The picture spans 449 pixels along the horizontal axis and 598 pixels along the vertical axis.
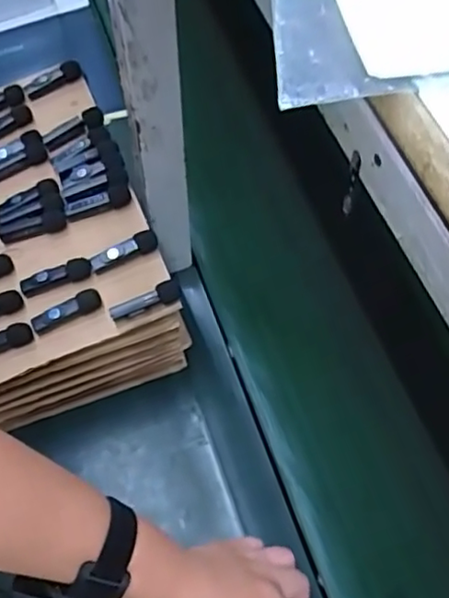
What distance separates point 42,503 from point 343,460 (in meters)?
0.503

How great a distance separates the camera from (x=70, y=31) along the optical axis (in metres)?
0.948

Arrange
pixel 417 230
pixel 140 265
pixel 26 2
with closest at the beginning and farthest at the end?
pixel 417 230 < pixel 140 265 < pixel 26 2

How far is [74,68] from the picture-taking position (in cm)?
67.5

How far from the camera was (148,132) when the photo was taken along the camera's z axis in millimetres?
519

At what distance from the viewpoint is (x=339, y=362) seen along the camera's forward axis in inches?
30.60

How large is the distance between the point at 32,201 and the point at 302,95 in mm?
447

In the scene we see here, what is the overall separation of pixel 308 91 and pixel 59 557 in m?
0.305

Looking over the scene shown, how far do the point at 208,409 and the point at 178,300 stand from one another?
0.476 ft

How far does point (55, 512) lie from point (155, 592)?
99 millimetres

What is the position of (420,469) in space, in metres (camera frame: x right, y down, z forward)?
(0.242, 0.214, 0.767)

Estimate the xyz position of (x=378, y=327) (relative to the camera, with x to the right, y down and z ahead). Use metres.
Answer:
(0.188, 0.038, 0.769)

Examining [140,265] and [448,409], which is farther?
[448,409]

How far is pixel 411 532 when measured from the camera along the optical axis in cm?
74.4

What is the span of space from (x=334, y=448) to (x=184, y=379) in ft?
0.820

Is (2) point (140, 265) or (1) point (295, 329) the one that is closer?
(2) point (140, 265)

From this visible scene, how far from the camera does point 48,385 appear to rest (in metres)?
0.565

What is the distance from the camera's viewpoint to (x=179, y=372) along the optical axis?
641 millimetres

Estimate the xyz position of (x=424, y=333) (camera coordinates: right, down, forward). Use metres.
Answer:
(0.241, 0.044, 0.763)

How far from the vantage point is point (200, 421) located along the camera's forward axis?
61.8cm

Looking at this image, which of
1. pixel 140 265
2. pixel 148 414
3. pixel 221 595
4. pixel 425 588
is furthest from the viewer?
pixel 425 588

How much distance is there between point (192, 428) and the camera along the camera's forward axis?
61.4cm

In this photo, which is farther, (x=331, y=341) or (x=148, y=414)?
(x=331, y=341)
